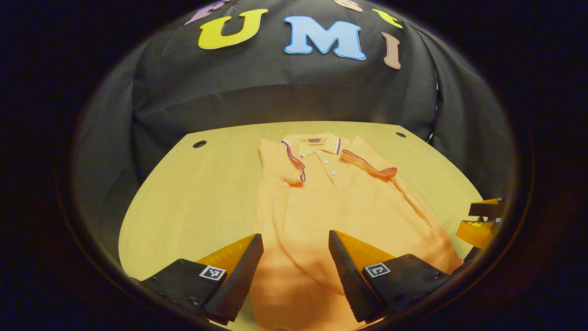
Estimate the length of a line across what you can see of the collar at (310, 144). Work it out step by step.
Physical size ≈ 15.1 cm
Opposite edges: (289, 146), (340, 143)
Apparent size = √((340 − 289)² + (146 − 143)²) = 51 px
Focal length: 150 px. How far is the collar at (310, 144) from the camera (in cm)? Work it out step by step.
Distance from the camera = focal length × physical size / apparent size = 150 × 15.1 / 51 = 44.4 cm
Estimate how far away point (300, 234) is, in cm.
19.6
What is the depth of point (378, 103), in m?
0.585
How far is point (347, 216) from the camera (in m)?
0.220
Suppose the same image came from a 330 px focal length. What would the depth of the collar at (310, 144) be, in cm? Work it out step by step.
Distance from the camera = focal length × physical size / apparent size = 330 × 15.1 / 51 = 97.7 cm
